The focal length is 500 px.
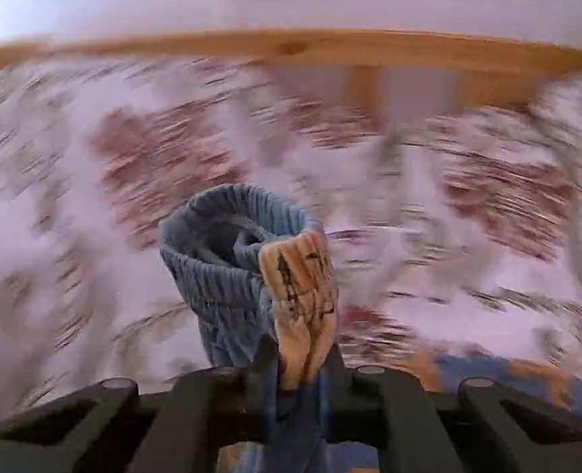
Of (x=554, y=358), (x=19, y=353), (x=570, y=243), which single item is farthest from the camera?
(x=570, y=243)

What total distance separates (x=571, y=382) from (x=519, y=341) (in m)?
0.060

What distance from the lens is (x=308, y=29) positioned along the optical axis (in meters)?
0.687

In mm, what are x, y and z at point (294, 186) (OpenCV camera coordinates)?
(3, -53, 534)

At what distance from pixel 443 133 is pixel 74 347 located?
0.541 metres

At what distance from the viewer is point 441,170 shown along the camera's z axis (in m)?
0.539

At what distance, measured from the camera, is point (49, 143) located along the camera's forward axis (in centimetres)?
41.6

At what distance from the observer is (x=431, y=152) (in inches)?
22.78

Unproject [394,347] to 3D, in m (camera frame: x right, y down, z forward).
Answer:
(0.075, 0.080, 0.352)

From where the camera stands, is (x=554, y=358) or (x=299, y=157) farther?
(x=299, y=157)

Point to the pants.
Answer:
(243,272)

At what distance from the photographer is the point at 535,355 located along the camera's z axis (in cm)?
31.9

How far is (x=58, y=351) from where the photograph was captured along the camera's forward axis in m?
0.283

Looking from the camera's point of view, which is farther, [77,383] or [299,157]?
[299,157]

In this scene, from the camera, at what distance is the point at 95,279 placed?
348 millimetres

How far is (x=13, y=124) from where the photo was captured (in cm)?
42.6

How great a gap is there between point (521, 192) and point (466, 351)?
23.6 centimetres

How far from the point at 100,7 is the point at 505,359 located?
2.423ft
